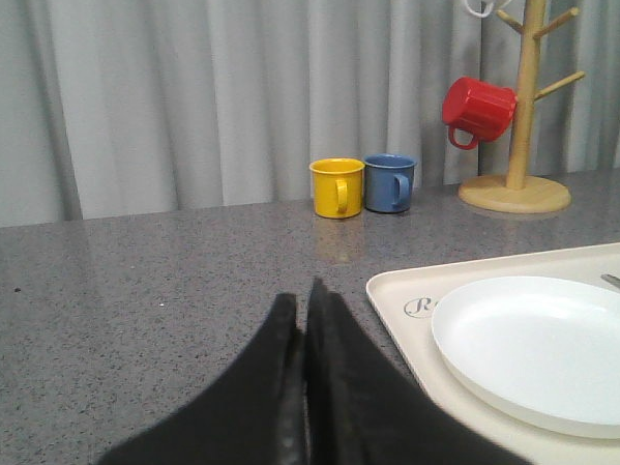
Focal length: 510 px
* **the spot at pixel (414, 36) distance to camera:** 71.5cm.
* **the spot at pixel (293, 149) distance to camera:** 76.3cm.
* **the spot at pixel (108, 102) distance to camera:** 68.0cm.
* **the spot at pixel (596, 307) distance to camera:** 43.1cm.
